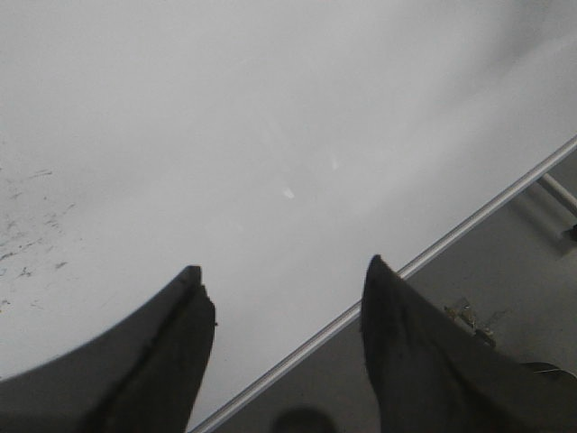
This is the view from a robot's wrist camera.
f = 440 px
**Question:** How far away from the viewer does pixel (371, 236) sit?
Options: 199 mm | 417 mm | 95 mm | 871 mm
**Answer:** 417 mm

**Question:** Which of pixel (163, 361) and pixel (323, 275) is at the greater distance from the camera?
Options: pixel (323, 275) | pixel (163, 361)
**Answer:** pixel (323, 275)

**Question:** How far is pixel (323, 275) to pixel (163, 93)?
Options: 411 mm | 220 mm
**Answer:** 220 mm

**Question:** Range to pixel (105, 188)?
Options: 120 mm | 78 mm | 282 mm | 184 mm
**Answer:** 282 mm

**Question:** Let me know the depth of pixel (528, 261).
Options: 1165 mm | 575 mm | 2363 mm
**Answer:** 1165 mm

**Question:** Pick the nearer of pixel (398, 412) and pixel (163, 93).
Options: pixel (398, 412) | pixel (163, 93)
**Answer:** pixel (398, 412)

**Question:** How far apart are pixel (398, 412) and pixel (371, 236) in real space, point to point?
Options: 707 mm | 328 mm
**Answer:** 328 mm

